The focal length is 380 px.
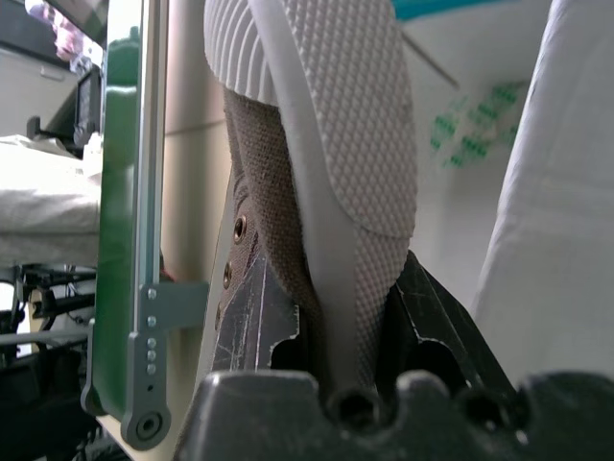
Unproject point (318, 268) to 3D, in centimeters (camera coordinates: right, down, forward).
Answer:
(0.3, 0.6, 6.4)

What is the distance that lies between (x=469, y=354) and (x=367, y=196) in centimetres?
3.1

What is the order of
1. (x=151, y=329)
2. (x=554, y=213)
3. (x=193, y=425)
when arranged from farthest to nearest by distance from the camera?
(x=151, y=329) > (x=554, y=213) > (x=193, y=425)

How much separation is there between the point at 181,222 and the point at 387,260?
0.365 meters

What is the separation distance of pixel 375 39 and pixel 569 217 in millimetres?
96

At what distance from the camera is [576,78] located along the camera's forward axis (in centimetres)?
10.9

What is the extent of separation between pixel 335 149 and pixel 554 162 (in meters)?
0.094

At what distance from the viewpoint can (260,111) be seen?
0.066m

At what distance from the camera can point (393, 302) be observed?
0.222 feet

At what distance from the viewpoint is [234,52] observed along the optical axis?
0.067 m

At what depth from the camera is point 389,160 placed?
0.062 metres

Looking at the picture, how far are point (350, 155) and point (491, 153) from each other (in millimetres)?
171

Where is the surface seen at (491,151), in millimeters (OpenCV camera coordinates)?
(101, -42, 201)

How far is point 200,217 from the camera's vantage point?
378 millimetres

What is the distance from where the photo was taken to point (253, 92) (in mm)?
65

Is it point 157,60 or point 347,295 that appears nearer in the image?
point 347,295

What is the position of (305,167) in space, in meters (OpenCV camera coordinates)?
(0.000, -0.010, 0.061)

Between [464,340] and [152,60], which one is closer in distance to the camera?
[464,340]

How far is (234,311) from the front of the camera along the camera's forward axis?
0.212 feet

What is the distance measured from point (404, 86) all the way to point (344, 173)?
0.018 m

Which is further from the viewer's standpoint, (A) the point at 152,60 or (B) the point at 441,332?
(A) the point at 152,60

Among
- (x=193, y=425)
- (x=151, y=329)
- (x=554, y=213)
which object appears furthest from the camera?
(x=151, y=329)

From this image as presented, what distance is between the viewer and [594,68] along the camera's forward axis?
106 millimetres
